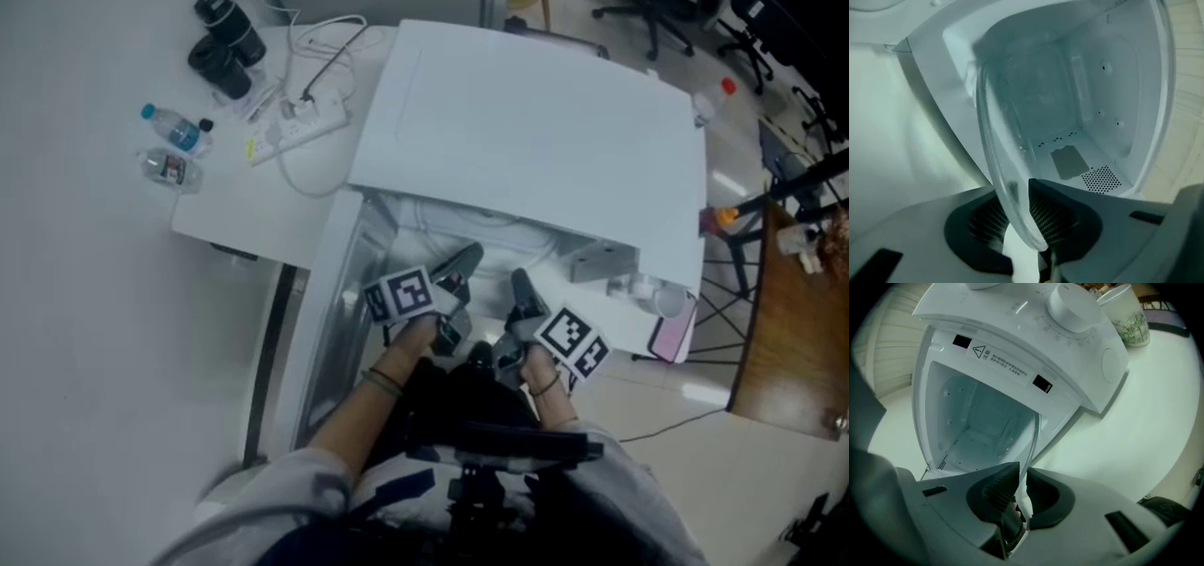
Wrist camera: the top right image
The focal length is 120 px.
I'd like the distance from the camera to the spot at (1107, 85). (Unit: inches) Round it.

About 7 in from the camera.

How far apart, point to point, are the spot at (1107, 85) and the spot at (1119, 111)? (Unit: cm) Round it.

6 cm or so.

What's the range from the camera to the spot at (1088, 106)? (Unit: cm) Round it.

That's 30 cm.

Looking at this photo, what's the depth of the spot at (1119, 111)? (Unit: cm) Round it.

Close to 19 cm.

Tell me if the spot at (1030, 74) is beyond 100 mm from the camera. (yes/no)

Yes.

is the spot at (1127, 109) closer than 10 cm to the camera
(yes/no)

No.

